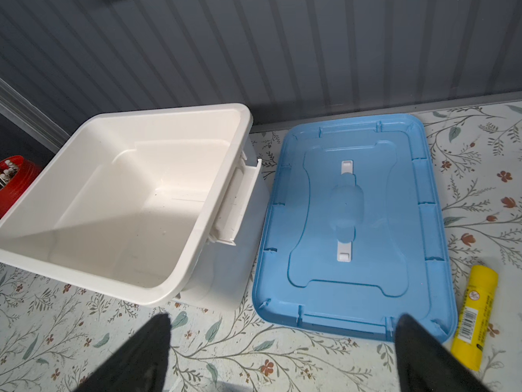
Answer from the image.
- Does nudging the blue lid seen at (359, 214) toward the left edge of the picture mean closing in on the yellow stick seen at (473, 311) sideways?
- no
- Knock the blue lid seen at (359, 214) into the yellow stick seen at (473, 311): which way does the yellow stick seen at (473, 311) go on camera, left or right?
- right
- If the photo were mistakenly rotated 180 degrees and then flipped left-to-right, which side of centre would the white bin seen at (116, 287) be on, left or right?
- left
